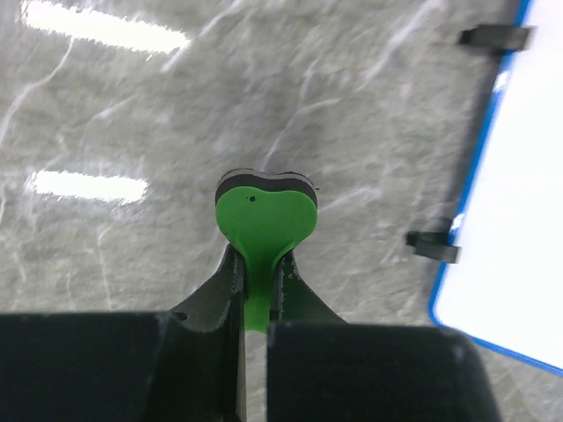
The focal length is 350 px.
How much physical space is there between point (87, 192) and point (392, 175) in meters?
0.21

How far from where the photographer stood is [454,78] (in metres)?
0.24

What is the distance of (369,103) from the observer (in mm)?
229

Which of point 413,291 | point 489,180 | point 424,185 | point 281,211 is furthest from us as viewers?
point 413,291

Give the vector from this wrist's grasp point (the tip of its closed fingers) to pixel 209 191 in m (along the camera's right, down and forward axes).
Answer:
(-0.040, -0.032, 0.075)

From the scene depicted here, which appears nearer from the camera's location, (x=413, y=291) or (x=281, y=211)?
(x=281, y=211)

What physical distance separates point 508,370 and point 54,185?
1.581 ft

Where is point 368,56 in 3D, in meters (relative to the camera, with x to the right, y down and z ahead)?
(0.056, -0.099, 0.217)

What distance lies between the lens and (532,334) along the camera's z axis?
247mm

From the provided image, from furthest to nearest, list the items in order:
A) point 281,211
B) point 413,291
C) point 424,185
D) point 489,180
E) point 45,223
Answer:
point 413,291, point 424,185, point 489,180, point 45,223, point 281,211

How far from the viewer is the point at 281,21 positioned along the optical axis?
0.20 m

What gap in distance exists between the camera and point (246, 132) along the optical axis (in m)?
0.22

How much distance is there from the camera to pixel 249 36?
0.20 metres

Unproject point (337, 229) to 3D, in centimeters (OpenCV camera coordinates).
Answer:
(4.3, 1.2, 26.0)

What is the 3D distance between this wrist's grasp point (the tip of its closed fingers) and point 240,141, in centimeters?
9.5

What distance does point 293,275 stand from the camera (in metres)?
0.10

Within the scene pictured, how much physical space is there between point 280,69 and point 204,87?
0.05 meters

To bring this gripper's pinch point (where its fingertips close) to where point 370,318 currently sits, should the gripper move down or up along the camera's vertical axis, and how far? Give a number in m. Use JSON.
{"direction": "down", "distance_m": 0.076}

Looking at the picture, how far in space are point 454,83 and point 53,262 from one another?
0.29 metres

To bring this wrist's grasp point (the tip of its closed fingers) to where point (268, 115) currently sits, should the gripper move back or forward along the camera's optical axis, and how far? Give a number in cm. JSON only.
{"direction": "forward", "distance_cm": 6.6}

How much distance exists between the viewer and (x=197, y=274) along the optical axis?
0.24m

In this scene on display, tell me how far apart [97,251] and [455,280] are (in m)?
0.26

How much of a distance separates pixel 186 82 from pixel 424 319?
288 mm

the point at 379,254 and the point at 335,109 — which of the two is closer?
the point at 335,109

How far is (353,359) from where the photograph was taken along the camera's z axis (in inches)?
1.20

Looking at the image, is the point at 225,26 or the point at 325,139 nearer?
the point at 225,26

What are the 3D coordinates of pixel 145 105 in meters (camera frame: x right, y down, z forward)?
(-0.077, -0.062, 0.196)
